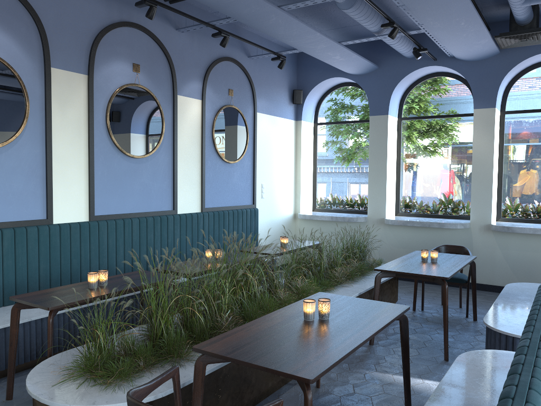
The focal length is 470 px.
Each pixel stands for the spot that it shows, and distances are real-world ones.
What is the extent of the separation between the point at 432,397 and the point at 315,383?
53.4 inches

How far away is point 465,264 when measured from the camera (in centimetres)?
486

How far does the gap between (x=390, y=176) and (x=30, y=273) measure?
5.60 metres

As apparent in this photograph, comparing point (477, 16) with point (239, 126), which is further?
point (239, 126)

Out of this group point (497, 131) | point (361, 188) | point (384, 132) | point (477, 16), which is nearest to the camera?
point (477, 16)

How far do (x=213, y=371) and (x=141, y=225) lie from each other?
298 cm

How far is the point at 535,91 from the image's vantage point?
22.7 feet

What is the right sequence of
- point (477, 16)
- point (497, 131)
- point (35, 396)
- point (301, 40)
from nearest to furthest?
point (35, 396)
point (477, 16)
point (301, 40)
point (497, 131)

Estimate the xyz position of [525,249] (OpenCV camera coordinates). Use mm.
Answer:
(3610, 653, 6622)

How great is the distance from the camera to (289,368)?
2150 mm

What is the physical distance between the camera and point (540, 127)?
22.6ft

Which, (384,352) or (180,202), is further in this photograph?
(180,202)

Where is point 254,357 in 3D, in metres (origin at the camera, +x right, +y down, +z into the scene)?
(-0.08, 0.75, 2.28)

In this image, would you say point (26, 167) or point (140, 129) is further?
point (140, 129)

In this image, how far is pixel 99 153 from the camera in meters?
5.06

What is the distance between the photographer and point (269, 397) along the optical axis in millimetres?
3484

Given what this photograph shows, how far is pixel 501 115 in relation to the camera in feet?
23.5

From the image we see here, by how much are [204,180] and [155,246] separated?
1.26m

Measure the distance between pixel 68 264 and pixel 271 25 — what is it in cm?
342

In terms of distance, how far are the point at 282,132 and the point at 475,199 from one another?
330cm

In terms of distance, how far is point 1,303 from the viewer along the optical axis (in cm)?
417

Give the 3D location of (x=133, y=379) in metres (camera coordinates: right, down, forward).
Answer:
(-0.75, 0.97, 2.58)

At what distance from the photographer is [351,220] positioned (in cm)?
775
